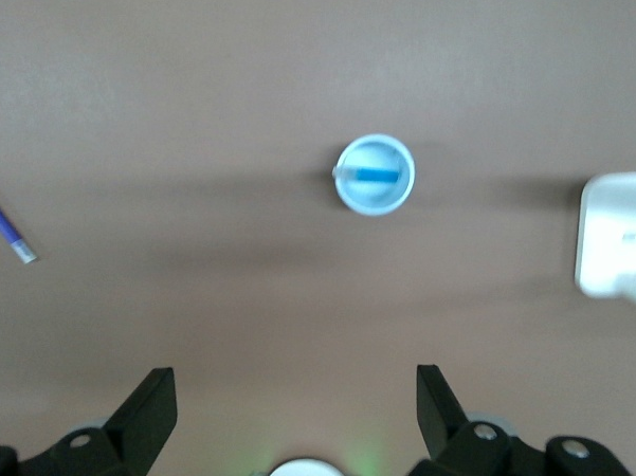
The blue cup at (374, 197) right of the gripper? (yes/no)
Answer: Yes
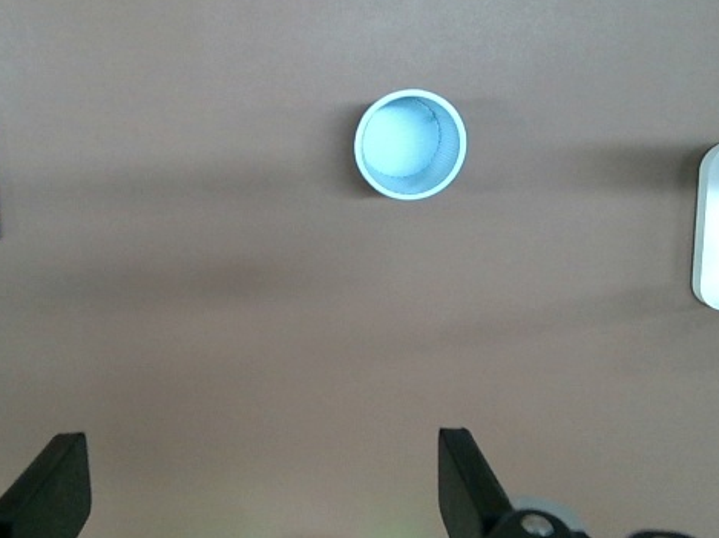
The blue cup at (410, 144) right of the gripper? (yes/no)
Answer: Yes
